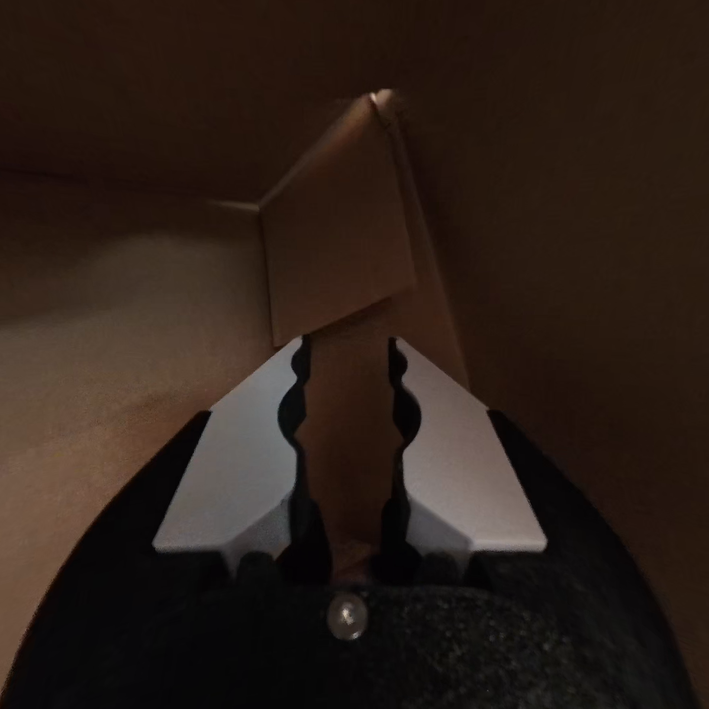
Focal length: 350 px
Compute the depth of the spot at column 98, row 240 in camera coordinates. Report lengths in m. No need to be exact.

I'd estimate 0.15 metres.

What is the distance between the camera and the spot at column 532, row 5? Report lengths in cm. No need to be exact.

I'd say 8 centimetres.

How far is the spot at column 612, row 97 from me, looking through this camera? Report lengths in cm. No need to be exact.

Depth: 7 centimetres.

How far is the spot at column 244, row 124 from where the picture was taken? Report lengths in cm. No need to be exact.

Around 14 centimetres.

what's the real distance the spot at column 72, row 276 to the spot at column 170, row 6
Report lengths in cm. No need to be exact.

Somewhere around 10 centimetres.

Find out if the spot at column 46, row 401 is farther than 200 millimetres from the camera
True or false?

false

